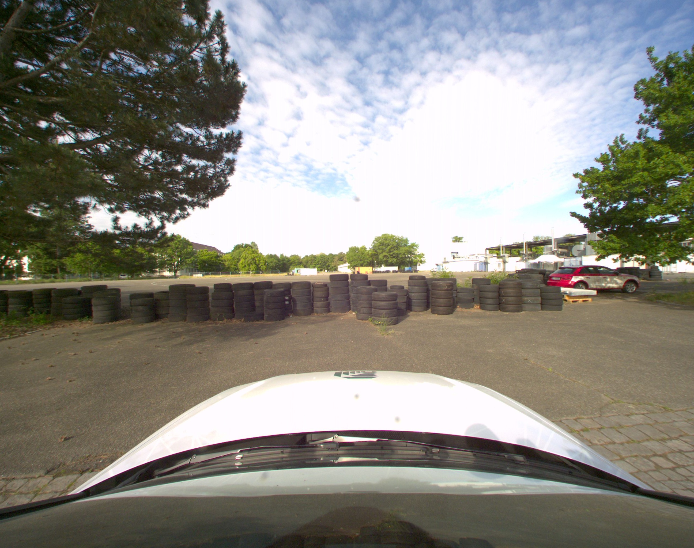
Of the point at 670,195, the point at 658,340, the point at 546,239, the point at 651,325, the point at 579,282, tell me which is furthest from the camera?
the point at 546,239

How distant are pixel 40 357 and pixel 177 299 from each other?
139 inches

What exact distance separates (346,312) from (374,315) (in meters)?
2.16

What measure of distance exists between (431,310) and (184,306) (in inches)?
313

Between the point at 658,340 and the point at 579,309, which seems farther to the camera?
the point at 579,309

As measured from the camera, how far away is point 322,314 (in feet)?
28.5

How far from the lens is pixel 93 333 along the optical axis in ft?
22.7

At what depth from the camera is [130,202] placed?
19.1 feet

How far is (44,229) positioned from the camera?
1028 centimetres

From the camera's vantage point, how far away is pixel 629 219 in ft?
30.7

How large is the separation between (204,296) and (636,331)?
1124 cm

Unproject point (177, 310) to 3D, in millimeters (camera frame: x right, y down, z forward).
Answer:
(-5557, 1210, 8281)

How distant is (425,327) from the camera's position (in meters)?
6.36

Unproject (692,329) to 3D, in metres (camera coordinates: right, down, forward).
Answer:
(7.59, 1.25, 5.78)

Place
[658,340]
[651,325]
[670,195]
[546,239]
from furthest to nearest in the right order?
1. [546,239]
2. [670,195]
3. [651,325]
4. [658,340]

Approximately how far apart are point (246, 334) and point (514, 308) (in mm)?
8212

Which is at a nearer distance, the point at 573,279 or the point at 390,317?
the point at 390,317

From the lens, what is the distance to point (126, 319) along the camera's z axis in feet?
29.0

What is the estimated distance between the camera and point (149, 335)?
258 inches

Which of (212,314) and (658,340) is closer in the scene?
(658,340)

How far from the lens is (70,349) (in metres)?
5.40

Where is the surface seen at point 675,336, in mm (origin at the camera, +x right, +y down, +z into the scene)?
(6605, 1291, 5293)

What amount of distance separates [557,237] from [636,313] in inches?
2284
